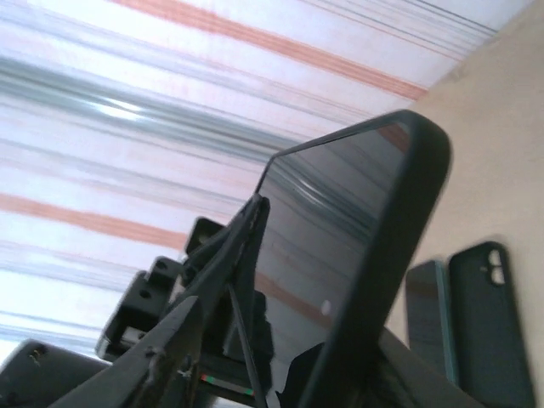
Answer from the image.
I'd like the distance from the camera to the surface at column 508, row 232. 32 cm
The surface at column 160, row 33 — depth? 52 cm
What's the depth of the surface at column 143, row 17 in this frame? 50 cm
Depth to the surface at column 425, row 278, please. 41 cm
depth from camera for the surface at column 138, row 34 53 cm
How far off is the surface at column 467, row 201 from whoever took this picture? 38 cm
